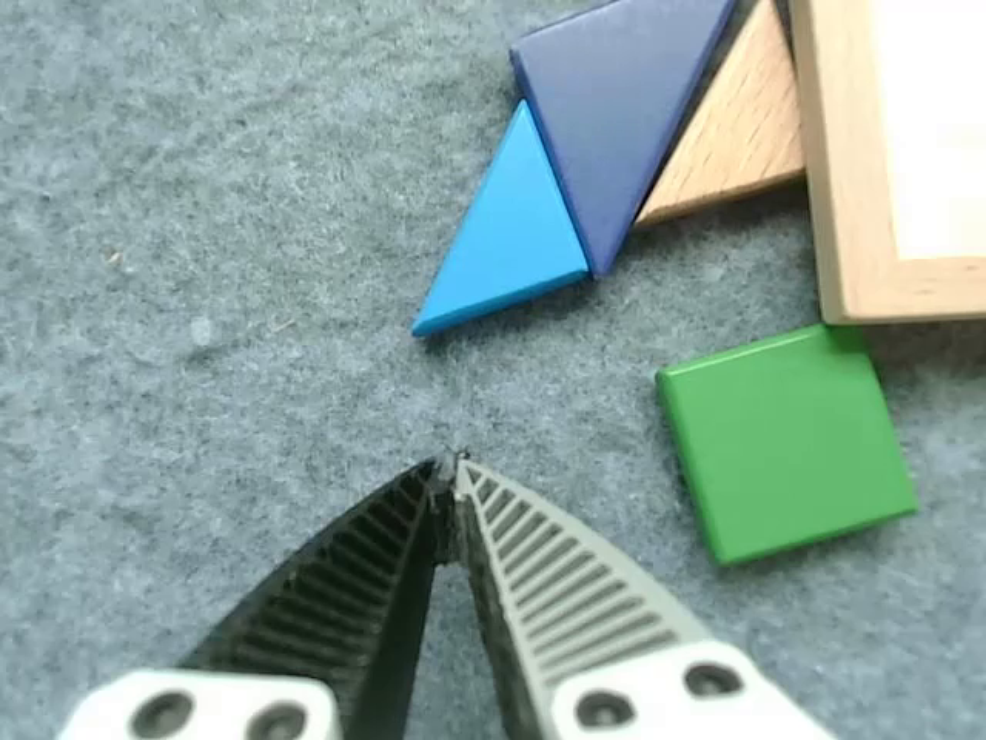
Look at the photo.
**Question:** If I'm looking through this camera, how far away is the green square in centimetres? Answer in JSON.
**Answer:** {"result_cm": 11.8}

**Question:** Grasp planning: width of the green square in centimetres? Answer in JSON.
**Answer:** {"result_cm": 3.5}

